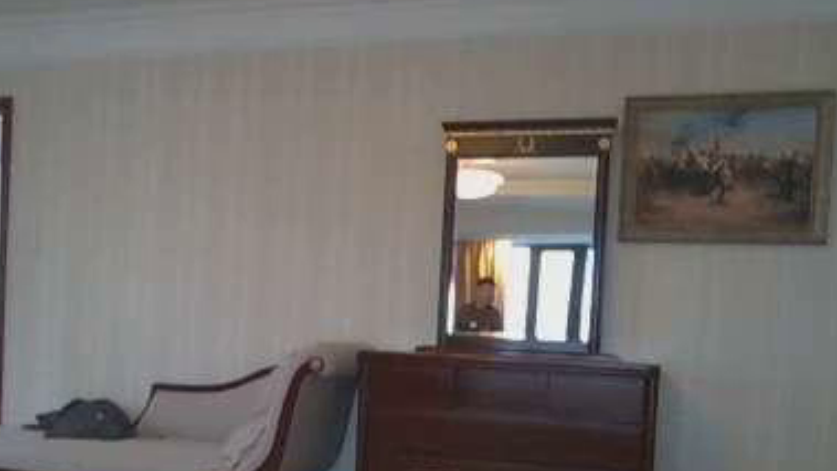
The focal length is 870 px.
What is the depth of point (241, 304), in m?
4.036
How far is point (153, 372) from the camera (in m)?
4.168
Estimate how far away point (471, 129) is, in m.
3.634
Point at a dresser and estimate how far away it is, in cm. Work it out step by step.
Location: (546, 421)
Edges: (360, 420), (653, 427)
Apparent size = √((653 − 360)² + (427 − 420)²) = 293 px
Physical size ≈ 109.6 cm
Depth = focal length × physical size / apparent size = 870 × 109.6 / 293 = 325.4 cm
